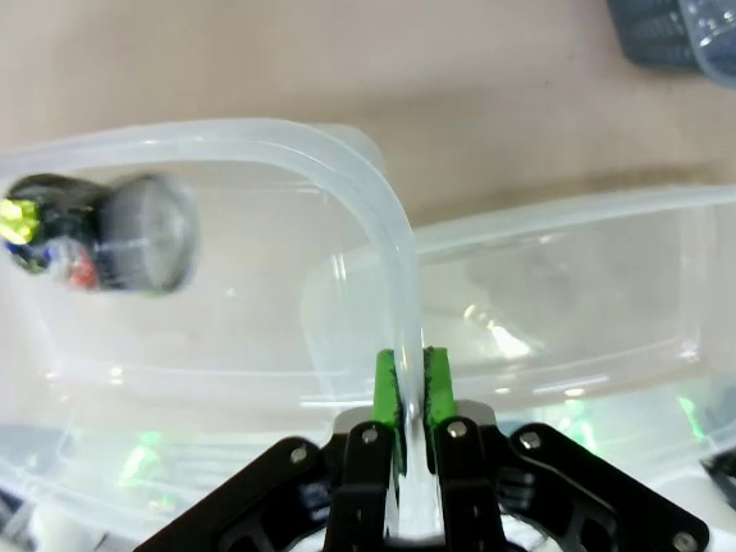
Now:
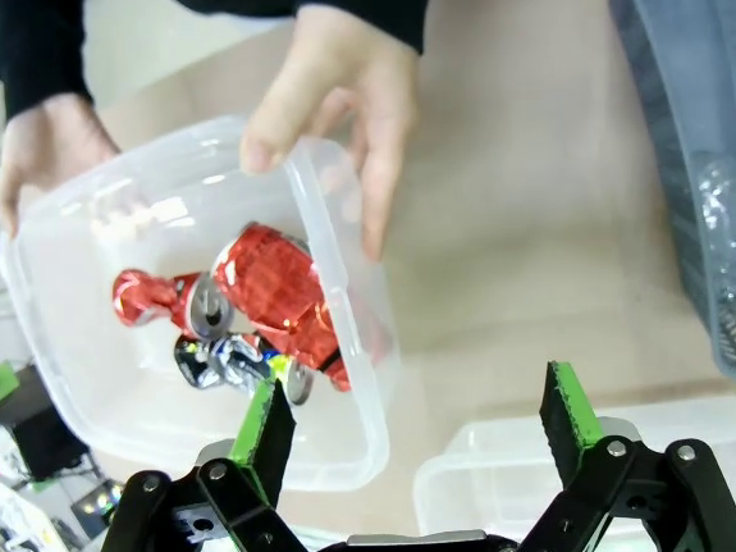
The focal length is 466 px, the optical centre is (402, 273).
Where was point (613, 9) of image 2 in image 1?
out of view
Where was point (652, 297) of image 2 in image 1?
[587, 58]
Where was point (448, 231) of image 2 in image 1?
out of view
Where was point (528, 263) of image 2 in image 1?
[427, 19]
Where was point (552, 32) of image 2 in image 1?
out of view
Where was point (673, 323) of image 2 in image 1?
[617, 91]
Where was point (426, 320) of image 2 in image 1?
[304, 108]
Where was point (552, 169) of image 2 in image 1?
out of view
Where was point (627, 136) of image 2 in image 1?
out of view
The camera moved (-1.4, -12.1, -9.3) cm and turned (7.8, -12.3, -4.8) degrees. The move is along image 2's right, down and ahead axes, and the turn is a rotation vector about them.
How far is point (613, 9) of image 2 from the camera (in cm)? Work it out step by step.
Match in image 1: out of view, so can't triangulate
Depth ≈ 30.5 cm
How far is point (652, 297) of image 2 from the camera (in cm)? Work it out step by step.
Match in image 1: (587, 58)
Lens distortion: too large to triangulate
Depth ≈ 36.2 cm
